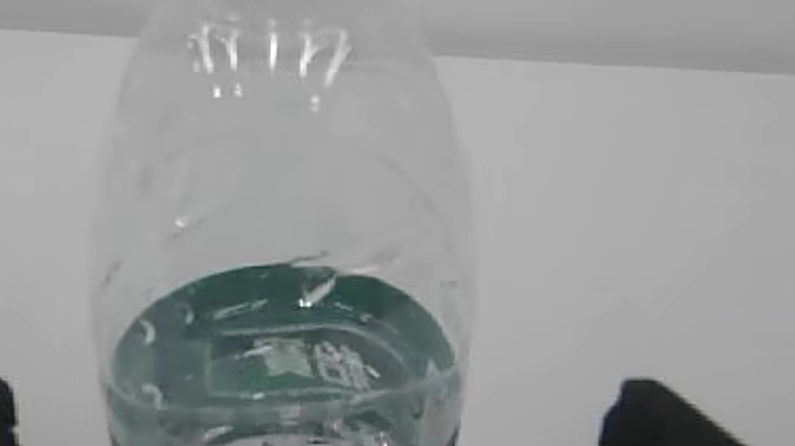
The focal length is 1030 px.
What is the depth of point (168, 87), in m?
0.430
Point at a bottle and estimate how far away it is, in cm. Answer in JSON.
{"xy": [261, 373], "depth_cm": 15.2}
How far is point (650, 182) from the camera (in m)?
0.365
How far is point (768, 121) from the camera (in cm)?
39.8
